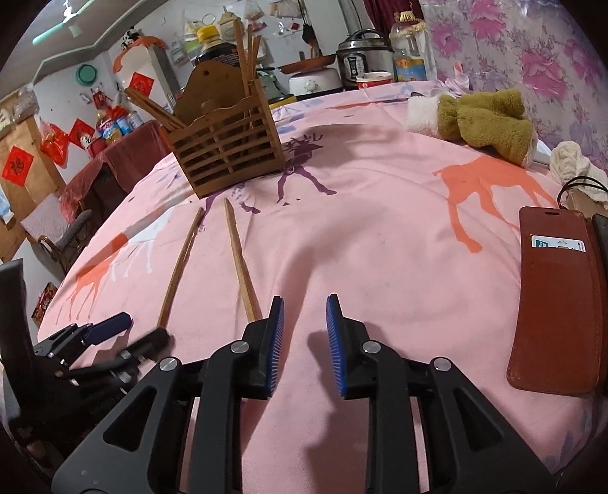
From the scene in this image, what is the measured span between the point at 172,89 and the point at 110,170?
1283 mm

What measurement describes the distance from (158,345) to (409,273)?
19.5 centimetres

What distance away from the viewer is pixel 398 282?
14.1 cm

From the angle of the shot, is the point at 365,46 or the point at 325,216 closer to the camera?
the point at 325,216

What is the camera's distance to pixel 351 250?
17.1 cm

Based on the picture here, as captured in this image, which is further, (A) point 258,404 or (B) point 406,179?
(B) point 406,179

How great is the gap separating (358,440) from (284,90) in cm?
109.5

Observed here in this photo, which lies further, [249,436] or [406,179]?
[406,179]

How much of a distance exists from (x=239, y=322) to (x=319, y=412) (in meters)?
0.083

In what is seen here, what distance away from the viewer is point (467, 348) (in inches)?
3.76

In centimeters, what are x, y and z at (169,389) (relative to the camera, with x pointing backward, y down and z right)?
(-5.4, 4.6, -4.2)

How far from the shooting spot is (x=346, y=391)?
0.065 meters

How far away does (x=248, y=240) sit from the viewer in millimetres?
217

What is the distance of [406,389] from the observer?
56mm

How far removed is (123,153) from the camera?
132.7cm

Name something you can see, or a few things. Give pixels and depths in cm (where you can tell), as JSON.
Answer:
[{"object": "wooden holder", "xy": [224, 152], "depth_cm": 28.8}, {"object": "pink cloth", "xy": [380, 228], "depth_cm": 17.8}, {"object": "brown wallet", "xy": [555, 296]}]

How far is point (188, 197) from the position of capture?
0.354m

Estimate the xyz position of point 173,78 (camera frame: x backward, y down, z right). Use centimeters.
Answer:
(-182.6, -185.0, -147.4)
